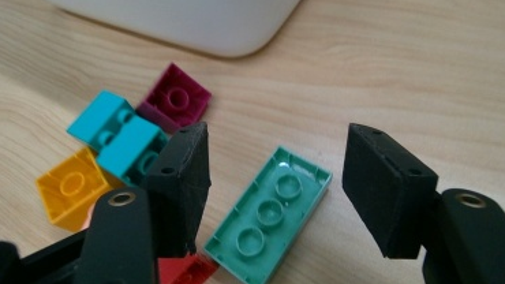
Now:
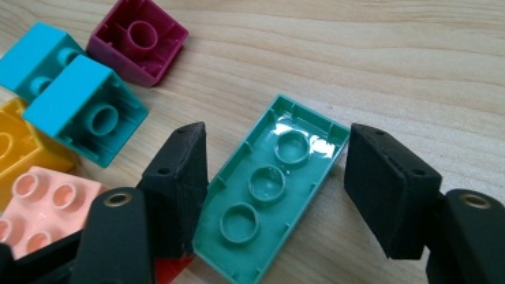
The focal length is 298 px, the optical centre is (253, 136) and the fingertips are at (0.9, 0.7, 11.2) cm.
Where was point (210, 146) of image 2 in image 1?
[228, 183]
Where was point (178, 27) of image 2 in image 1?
[204, 91]
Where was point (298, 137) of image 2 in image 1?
[293, 178]
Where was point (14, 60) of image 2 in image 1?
[86, 119]
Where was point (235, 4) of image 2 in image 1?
[246, 70]
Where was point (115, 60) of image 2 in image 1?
[158, 118]
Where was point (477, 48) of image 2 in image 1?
[431, 109]
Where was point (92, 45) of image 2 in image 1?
[142, 108]
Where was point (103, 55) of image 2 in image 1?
[149, 114]
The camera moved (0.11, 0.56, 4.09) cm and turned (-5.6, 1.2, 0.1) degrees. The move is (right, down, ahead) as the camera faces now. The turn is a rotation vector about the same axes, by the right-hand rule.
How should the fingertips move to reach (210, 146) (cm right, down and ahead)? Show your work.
Match in image 1: (228, 183)
Lens distortion: small
With the camera's turn undone = (228, 183) rotated by (5.6, -1.2, -0.1) degrees = (222, 154)
Parallax in x = 222 - 210 = 12 px
Pixels from centre = 222 - 253 = -31 px
Depth = (focal length × move right - pixels from centre × move ahead) / parallax = (298 × 0.11 - (-31) × 4.09) / 12 = (32.78 - (-126.79)) / 12 = 159.57 / 12 = 13.3 cm
Right of the camera = (x - centre x) × depth / focal length = (210 - 253) × 13.3 / 298 = -1.9 cm
Down from the camera = (y - centre y) × depth / focal length = (146 - 136) × 13.3 / 298 = 0.4 cm
Offset = (right, down, depth) - fingertips = (-1.9, 0.4, 13.3) - (0.9, 0.7, 11.2) = (-2.8, -0.3, 2.1) cm
If I closed now, would that point be between the fingertips? no
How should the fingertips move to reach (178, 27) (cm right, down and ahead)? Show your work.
Match in image 1: (204, 91)
Lens distortion: small
With the camera's turn undone = (204, 91) rotated by (5.6, -1.2, -0.1) degrees = (196, 61)
Parallax in y = 61 - 27 = 34 px
Pixels from centre = 61 - 136 = -75 px
Depth = (focal length × move down - pixels from centre × move ahead) / parallax = (298 × 0.56 - (-75) × 4.09) / 34 = (166.88 - (-306.75)) / 34 = 473.63 / 34 = 13.9 cm
Right of the camera = (x - centre x) × depth / focal length = (178 - 253) × 13.9 / 298 = -3.5 cm
Down from the camera = (y - centre y) × depth / focal length = (27 - 136) × 13.9 / 298 = -5.1 cm
Offset = (right, down, depth) - fingertips = (-3.5, -5.1, 13.9) - (0.9, 0.7, 11.2) = (-4.4, -5.8, 2.7) cm
If I closed now, would that point be between the fingertips? no
